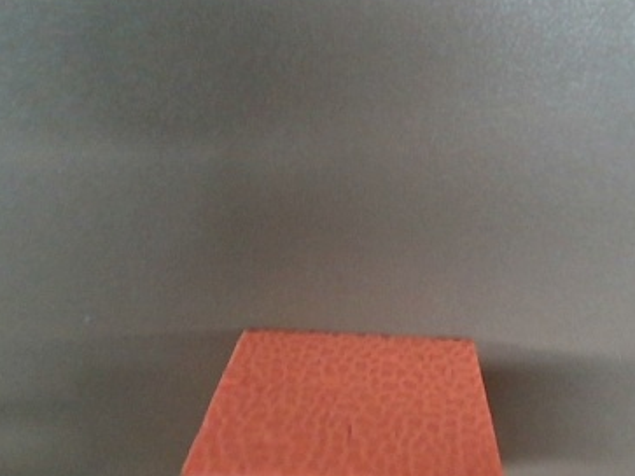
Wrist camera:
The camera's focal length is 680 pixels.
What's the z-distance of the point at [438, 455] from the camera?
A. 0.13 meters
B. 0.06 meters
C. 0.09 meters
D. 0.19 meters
A.
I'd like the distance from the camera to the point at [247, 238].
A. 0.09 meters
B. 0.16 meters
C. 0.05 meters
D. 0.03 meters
B.
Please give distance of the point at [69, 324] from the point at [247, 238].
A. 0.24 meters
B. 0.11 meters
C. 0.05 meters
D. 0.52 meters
C.
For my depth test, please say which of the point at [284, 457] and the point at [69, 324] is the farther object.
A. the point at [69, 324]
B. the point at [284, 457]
A.
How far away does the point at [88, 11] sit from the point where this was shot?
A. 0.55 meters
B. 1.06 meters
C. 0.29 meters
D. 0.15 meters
D.
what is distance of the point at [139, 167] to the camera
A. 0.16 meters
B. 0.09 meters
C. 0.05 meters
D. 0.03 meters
A.
